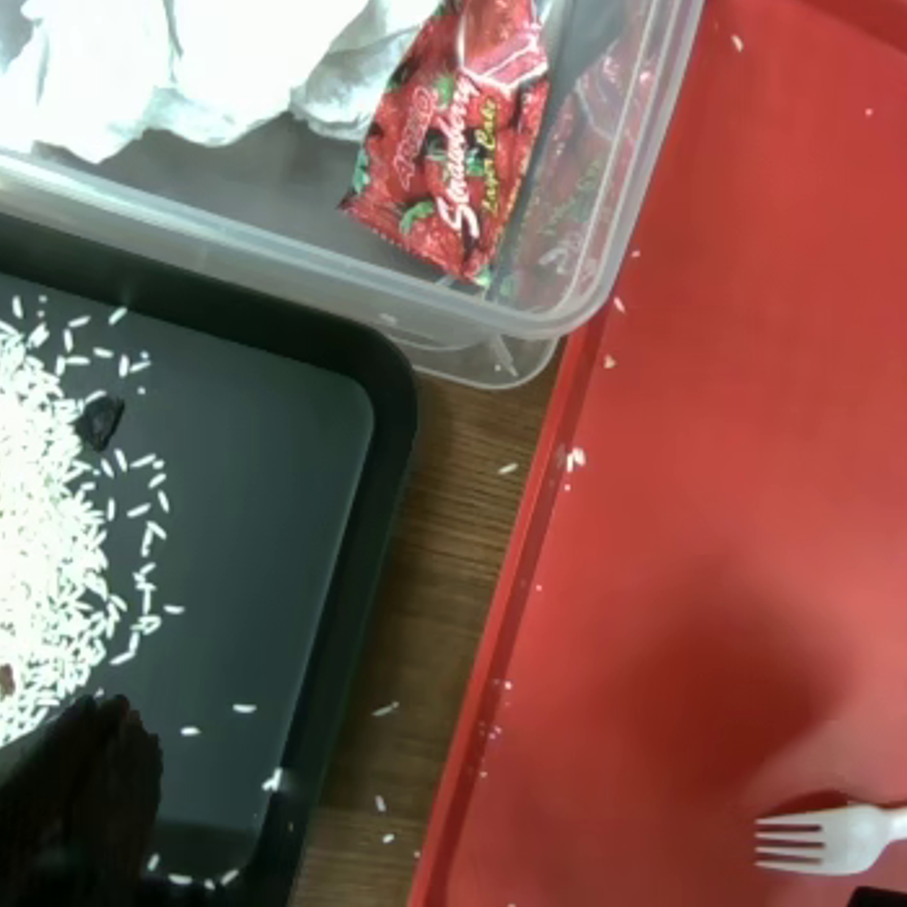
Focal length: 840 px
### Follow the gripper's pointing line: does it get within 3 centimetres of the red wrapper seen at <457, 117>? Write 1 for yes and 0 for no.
0

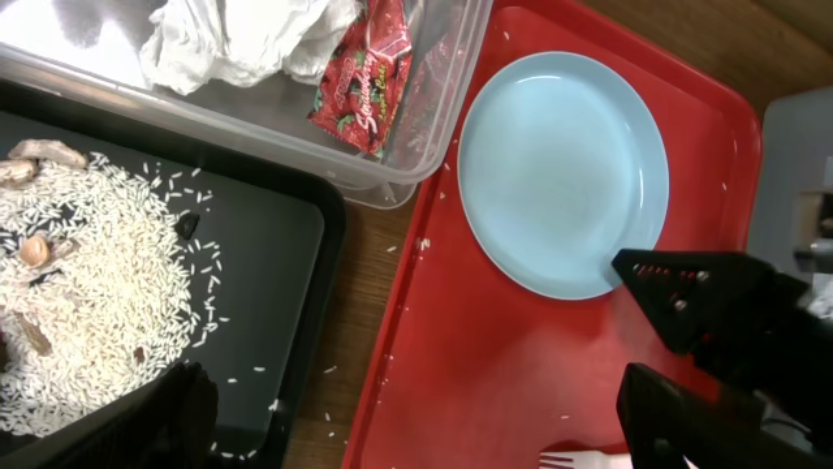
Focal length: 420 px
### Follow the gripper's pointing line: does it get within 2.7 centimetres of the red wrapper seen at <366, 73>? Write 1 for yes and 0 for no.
0

